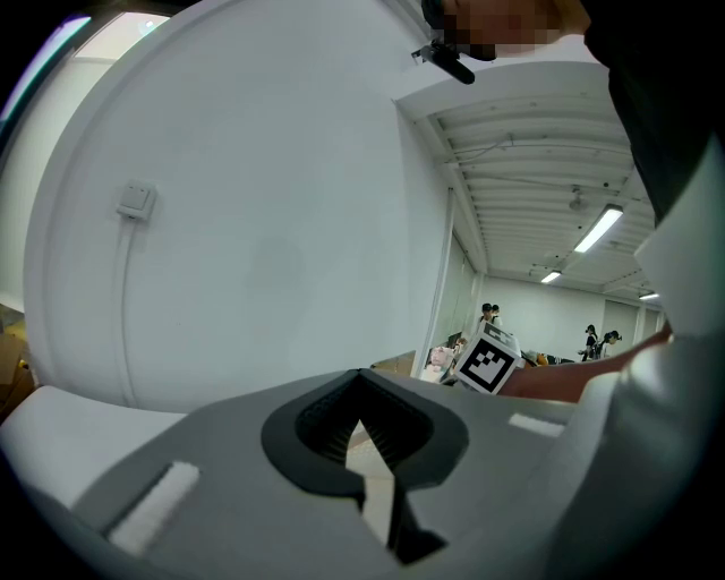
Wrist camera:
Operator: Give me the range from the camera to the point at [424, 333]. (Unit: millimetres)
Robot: Estimated at 1559 millimetres.
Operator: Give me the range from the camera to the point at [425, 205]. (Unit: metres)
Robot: Approximately 1.208 metres.
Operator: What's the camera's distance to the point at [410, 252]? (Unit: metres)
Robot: Looks like 1.113 metres.
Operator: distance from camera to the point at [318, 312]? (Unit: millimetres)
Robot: It's 650 millimetres away.
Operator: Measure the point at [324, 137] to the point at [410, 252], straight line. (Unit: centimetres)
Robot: approx 82.9 centimetres
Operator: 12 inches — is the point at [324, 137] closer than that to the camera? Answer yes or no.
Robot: no
